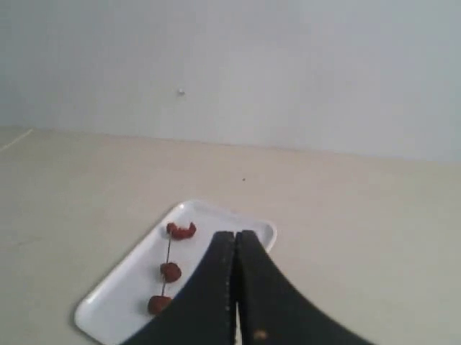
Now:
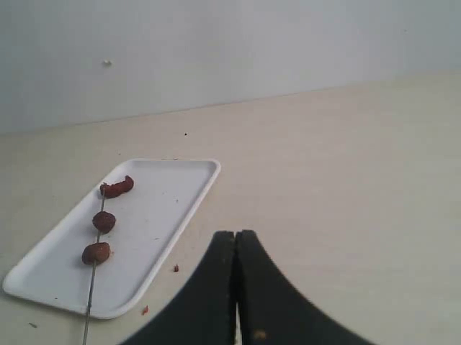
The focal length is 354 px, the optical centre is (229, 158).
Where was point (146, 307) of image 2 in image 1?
out of view
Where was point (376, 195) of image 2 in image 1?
[430, 308]
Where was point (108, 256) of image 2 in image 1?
hidden
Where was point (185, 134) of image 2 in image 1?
[243, 178]
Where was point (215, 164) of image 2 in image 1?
[272, 229]
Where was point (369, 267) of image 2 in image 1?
out of view
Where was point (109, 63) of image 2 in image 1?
[183, 93]
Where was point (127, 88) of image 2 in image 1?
[193, 117]
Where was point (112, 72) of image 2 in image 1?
[182, 102]
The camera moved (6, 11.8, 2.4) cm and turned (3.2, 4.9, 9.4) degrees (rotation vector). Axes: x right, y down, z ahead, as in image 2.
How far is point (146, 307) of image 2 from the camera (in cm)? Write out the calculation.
In image 1: out of view, so can't triangulate
Estimated depth ≈ 34.2 cm
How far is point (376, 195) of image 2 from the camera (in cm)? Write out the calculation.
In image 1: (430, 308)
Lens distortion: small
Corrected for the turn = (430, 308) rotated by (-3.2, -4.9, -9.4) degrees = (418, 292)
Parallax in y = 292 - 195 = 97 px
Pixels from centre = 292 - 158 = 134 px
Depth = (focal length × move down - pixels from centre × move ahead) / parallax = (354 × 11.8 - 134 × 2.4) / 97 = (4177.2 - 321.6) / 97 = 3855.6 / 97 = 39.7 cm
